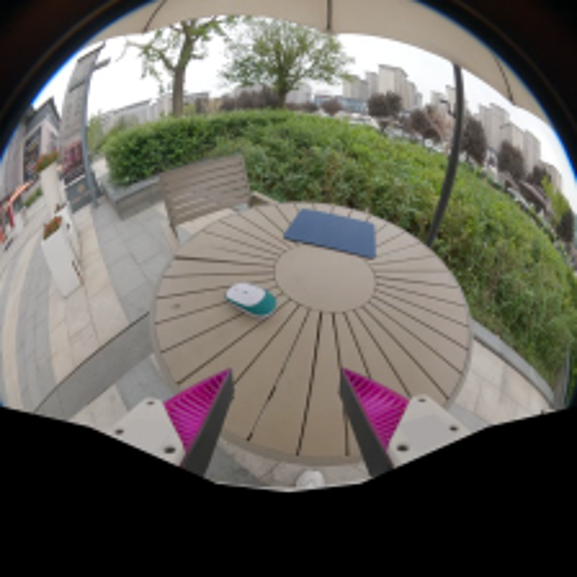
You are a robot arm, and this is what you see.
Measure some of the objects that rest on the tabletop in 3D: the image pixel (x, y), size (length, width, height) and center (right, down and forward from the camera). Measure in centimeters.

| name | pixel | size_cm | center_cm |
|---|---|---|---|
| white and teal mouse | [253, 300] | [9.2, 4.5, 3.7] | [-7.0, 2.6, 41.5] |

